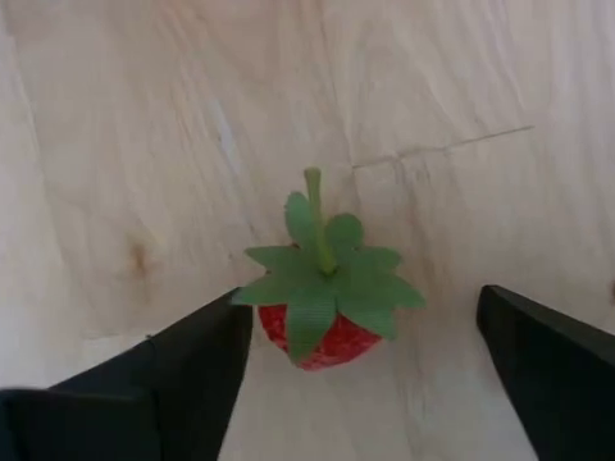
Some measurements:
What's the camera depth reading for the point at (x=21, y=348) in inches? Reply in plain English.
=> The distance between the lens and the point at (x=21, y=348) is 5.3 in.
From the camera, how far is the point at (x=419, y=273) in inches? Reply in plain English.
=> Looking through the camera, the point at (x=419, y=273) is about 4.3 in away.
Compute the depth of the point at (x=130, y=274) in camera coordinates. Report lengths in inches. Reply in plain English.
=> The z-distance from the camera to the point at (x=130, y=274) is 5.0 in.
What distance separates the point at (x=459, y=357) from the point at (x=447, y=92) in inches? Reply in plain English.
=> The distance separating the point at (x=459, y=357) and the point at (x=447, y=92) is roughly 2.8 in.
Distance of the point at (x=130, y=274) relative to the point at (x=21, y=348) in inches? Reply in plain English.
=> The straight-line distance between the point at (x=21, y=348) and the point at (x=130, y=274) is 1.8 in.
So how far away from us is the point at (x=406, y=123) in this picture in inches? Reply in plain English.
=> The point at (x=406, y=123) sits 4.3 in from the camera.
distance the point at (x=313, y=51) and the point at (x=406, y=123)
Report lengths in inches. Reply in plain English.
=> Measured point to point, the point at (x=313, y=51) and the point at (x=406, y=123) are 1.3 in apart.
